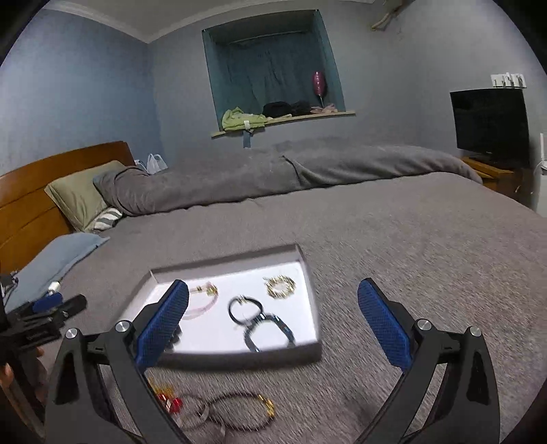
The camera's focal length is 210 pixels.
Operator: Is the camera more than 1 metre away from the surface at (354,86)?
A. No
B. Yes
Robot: B.
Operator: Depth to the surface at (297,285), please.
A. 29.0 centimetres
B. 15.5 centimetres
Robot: A.
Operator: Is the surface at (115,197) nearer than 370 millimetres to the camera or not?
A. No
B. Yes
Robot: A.
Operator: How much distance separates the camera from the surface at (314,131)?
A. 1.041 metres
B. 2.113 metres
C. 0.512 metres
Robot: B.
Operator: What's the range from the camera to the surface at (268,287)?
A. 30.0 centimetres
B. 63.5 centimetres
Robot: A.
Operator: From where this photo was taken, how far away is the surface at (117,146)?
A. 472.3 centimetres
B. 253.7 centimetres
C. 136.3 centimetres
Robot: C.
